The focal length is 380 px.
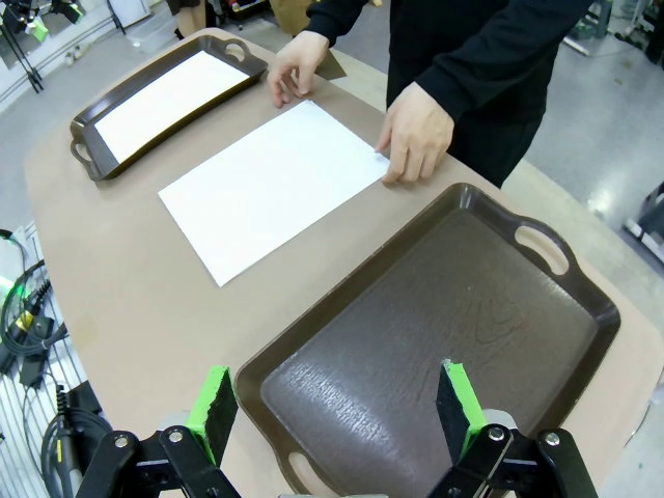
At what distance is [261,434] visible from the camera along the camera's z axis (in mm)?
341

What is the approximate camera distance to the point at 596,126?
1.802 meters

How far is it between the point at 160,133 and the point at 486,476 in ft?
2.173

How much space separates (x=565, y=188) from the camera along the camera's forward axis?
1.591 metres

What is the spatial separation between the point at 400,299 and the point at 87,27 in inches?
178.97

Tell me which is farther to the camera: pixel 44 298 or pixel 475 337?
pixel 44 298

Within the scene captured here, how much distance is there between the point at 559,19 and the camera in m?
0.351

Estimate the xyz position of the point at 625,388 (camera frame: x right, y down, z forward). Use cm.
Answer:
(35.8, 15.7, 34.1)

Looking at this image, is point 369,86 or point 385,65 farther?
point 385,65

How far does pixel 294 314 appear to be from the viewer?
43.0 centimetres

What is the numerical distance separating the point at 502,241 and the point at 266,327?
31.2 centimetres

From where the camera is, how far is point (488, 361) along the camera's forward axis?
0.377 meters

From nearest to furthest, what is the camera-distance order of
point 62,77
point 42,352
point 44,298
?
point 42,352
point 44,298
point 62,77

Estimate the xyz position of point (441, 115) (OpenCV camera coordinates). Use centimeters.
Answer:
(13.9, -18.8, 44.8)

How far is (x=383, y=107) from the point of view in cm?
184.1

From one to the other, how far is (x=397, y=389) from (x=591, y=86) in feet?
8.983

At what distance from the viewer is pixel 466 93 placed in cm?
43.4

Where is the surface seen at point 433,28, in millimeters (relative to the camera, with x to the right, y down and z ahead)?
(171, -400, 543)

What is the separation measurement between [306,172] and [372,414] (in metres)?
0.341

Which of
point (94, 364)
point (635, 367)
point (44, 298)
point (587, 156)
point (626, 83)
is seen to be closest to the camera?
point (635, 367)

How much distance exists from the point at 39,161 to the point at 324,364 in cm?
78.3

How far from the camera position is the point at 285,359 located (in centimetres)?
39.8

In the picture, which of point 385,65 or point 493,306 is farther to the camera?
point 385,65
